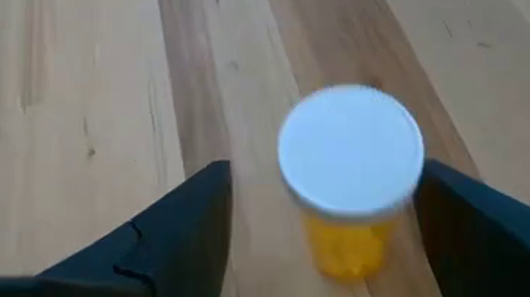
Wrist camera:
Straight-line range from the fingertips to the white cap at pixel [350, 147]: 2.7 cm.
